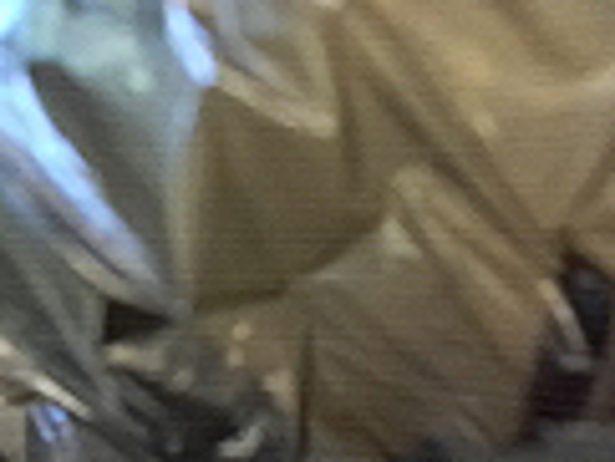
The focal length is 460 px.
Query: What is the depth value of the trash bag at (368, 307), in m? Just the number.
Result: 0.15
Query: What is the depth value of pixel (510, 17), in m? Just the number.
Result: 0.10
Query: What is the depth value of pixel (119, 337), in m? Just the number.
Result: 0.12
